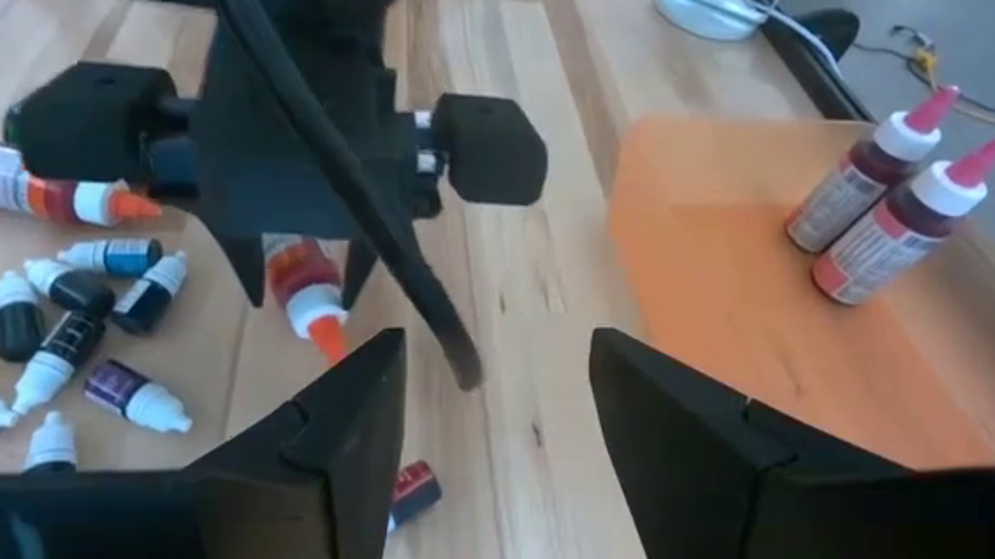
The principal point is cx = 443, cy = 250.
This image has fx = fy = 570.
- in camera coordinates (x right, y down, z forward), what is the position of the small bottle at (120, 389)? use millimetres.
= -142, 60, 248
